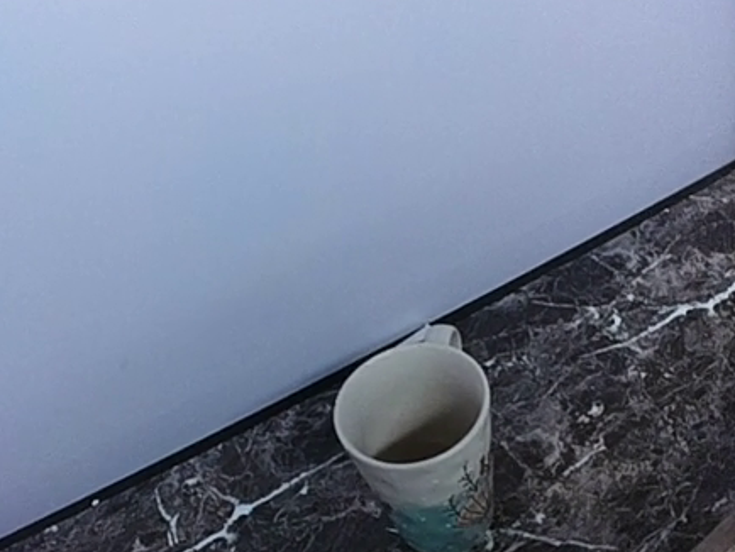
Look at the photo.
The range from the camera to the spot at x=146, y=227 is 44.2 cm.
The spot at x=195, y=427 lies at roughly 55.1 cm from the camera.
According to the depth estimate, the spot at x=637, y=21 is 53.4 cm from the camera.
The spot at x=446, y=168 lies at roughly 53.1 cm from the camera.
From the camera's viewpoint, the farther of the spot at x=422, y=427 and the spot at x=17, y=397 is the spot at x=17, y=397.
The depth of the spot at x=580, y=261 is 59.7 cm.
